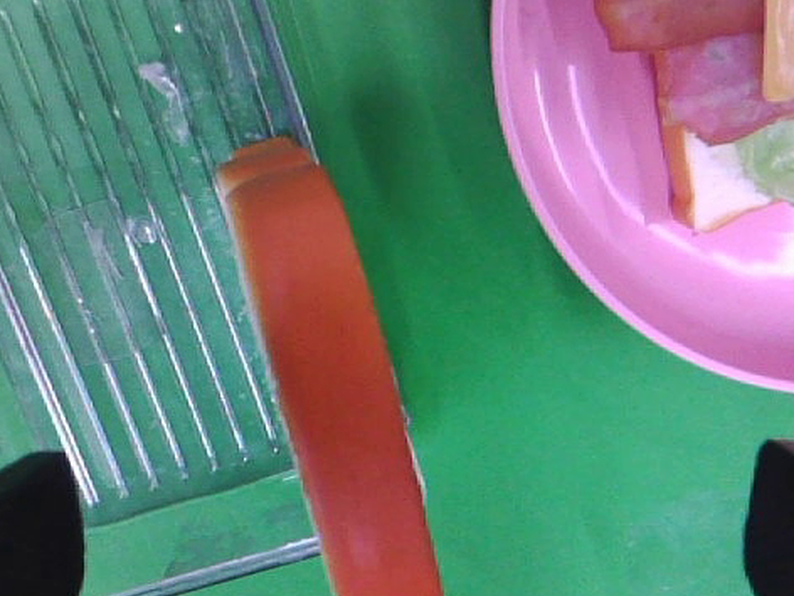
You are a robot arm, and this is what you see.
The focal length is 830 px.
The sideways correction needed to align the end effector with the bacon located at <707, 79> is 0.084 meters right.
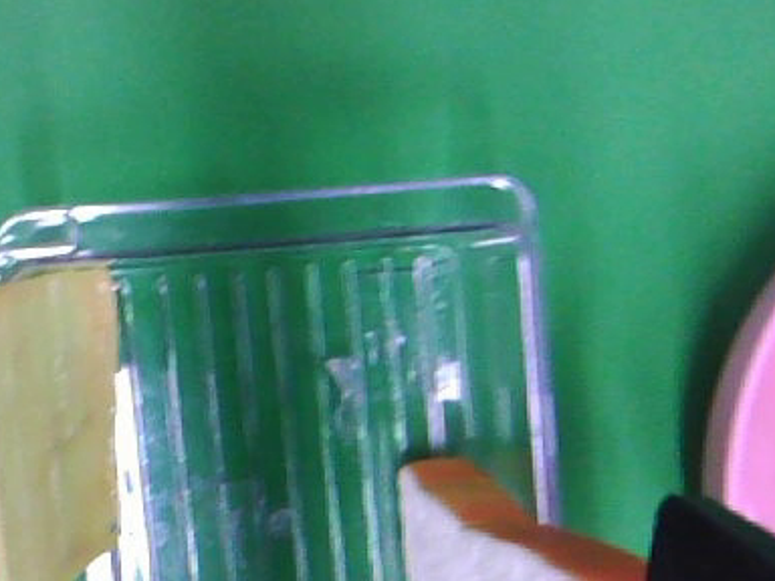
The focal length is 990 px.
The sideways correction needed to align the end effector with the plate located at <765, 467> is 0.148 meters right.
